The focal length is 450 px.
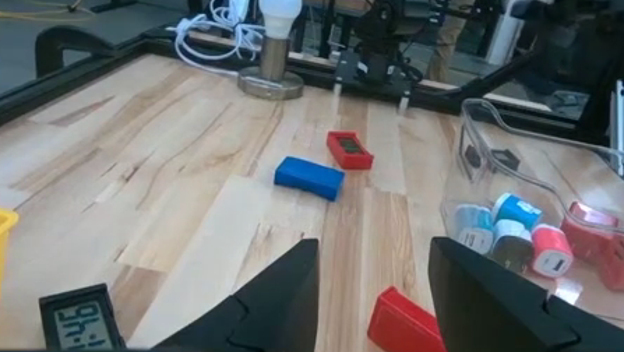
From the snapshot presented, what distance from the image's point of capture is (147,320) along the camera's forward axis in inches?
10.96

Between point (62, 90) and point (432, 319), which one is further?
point (62, 90)

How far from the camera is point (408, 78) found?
29.11 inches

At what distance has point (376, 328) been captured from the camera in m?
0.28

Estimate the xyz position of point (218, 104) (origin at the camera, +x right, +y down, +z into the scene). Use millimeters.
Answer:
(-122, -94, 603)

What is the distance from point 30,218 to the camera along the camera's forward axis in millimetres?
345

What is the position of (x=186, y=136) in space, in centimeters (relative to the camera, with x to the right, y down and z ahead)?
(-13.7, -4.4, 50.7)

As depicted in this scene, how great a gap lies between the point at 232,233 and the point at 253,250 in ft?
0.08

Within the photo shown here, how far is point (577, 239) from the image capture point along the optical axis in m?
0.35

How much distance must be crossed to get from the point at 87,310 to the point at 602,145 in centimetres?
75.5

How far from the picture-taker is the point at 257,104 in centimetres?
62.6

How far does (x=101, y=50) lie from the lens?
639 millimetres

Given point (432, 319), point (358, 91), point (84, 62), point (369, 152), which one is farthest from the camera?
point (358, 91)

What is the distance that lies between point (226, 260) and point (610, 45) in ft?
1.49

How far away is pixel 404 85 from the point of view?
728 mm

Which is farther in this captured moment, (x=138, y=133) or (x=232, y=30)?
(x=232, y=30)

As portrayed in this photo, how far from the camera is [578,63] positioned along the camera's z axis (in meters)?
0.48

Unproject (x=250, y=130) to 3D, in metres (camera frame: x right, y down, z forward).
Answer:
(-0.072, -0.054, 0.547)

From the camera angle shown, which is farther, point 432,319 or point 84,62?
point 84,62

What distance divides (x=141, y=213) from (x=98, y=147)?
4.88 inches

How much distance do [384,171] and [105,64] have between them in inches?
16.24

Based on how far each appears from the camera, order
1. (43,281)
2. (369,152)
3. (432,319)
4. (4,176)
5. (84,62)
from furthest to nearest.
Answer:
(84,62) > (369,152) > (4,176) > (43,281) > (432,319)

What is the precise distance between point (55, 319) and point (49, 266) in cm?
6.3
